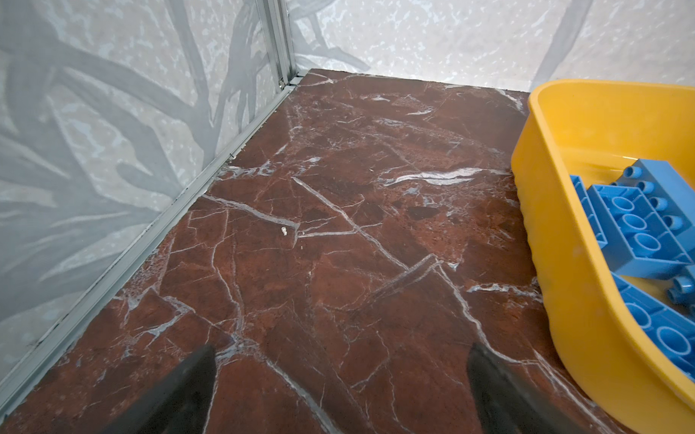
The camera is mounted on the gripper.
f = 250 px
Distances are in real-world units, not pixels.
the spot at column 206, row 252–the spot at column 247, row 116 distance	270 mm
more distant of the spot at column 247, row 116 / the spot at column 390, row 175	the spot at column 247, row 116
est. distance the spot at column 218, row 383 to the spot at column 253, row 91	386 mm
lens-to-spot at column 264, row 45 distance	407 mm
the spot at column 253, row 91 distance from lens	404 mm
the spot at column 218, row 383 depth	153 mm
